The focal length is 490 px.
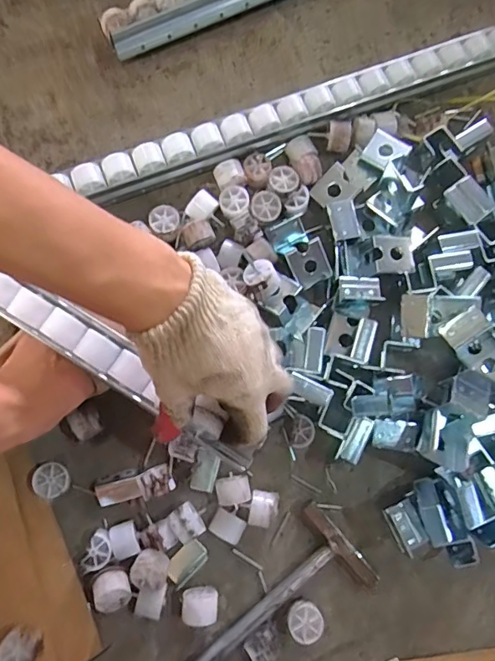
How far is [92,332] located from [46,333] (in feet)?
0.130

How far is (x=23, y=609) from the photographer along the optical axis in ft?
1.580

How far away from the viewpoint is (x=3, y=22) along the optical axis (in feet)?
1.990

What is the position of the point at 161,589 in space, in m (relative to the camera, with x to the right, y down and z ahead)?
(-0.084, 0.253, 0.480)

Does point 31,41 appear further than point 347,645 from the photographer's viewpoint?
Yes

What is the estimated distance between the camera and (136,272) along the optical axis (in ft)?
0.940

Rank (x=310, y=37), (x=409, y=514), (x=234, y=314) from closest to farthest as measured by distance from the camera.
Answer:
(x=234, y=314) → (x=409, y=514) → (x=310, y=37)

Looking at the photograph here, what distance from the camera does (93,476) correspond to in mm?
518

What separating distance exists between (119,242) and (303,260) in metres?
0.299

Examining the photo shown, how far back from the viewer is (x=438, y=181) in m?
0.596

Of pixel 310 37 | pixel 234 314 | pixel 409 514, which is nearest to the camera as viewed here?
pixel 234 314

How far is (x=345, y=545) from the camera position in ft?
1.657

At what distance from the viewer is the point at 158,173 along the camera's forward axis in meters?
0.561

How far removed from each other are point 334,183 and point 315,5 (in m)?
0.264

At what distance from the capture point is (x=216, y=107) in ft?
1.970

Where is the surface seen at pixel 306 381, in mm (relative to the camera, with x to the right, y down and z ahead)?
(61, 53, 508)

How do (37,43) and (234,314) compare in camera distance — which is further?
(37,43)

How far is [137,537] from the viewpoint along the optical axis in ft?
1.654

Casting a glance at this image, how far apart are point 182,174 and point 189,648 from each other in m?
0.511

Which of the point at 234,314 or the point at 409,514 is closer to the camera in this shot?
the point at 234,314

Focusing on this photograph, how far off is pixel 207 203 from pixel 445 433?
358 millimetres

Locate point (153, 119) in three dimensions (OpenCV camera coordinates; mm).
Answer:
(-115, -258, 601)

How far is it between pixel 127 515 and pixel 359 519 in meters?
0.247
